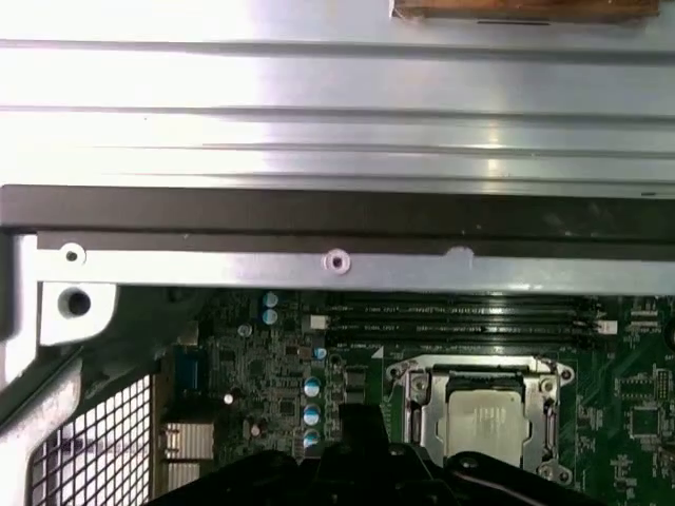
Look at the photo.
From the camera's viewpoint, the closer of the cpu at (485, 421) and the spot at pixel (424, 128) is the cpu at (485, 421).
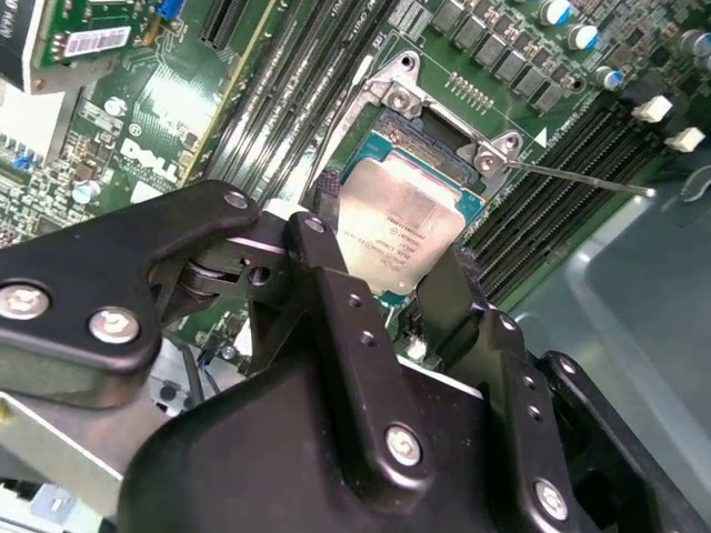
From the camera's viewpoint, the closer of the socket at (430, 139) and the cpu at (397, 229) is the cpu.
